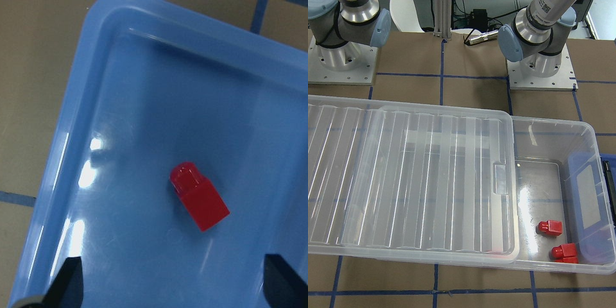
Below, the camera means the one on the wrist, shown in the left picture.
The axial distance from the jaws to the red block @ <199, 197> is 9 centimeters.
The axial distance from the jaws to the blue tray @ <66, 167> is 9 centimeters.
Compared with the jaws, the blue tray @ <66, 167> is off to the left.
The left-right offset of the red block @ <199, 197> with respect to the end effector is 3 centimeters to the right.
